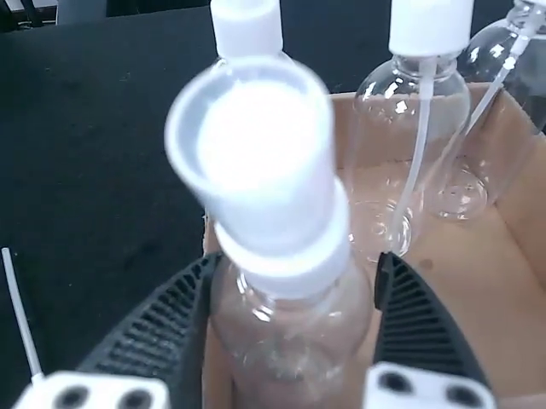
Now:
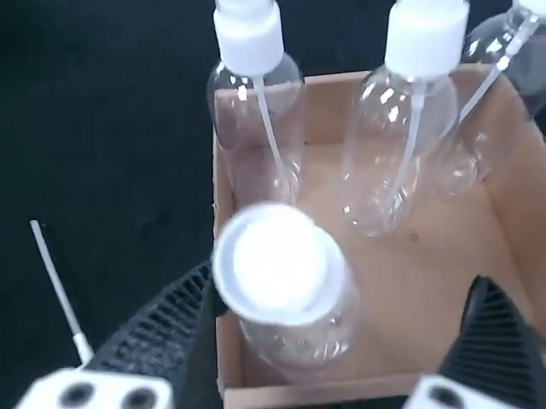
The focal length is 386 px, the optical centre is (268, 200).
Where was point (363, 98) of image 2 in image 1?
[367, 96]
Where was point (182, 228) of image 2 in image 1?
[171, 257]
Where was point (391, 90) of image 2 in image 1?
[396, 82]
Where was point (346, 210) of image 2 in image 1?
[350, 237]
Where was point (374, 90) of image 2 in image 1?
[379, 85]
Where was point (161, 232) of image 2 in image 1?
[148, 260]
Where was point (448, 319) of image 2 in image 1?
hidden
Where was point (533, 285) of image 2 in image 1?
out of view
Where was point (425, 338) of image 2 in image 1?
hidden
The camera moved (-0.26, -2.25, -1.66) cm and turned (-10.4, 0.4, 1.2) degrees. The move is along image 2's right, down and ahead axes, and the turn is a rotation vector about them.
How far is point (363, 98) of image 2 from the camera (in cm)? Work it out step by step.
Same point in image 1: (367, 96)
Lens distortion: small
Corrected for the turn = (367, 96) rotated by (10.4, -0.4, -1.2) degrees = (368, 14)
Shift in y = 14 - 98 = -84 px
Pixels from centre = 14 - 200 = -186 px
Depth = (focal length × move down - pixels from centre × move ahead) / shift = (386 × (-2.25) - (-186) × (-1.66)) / (-84) = (-868.5 - 308.76) / (-84) = -1177.26 / (-84) = 14.0 cm
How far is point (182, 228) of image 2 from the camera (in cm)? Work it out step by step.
Same point in image 1: (171, 257)
Lens distortion: small
Corrected for the turn = (171, 257) rotated by (10.4, -0.4, -1.2) degrees = (170, 189)
Shift in y = 189 - 228 = -39 px
Pixels from centre = 189 - 200 = -11 px
Depth = (focal length × move down - pixels from centre × move ahead) / shift = (386 × (-2.25) - (-11) × (-1.66)) / (-39) = (-868.5 - 18.26) / (-39) = -886.76 / (-39) = 22.7 cm
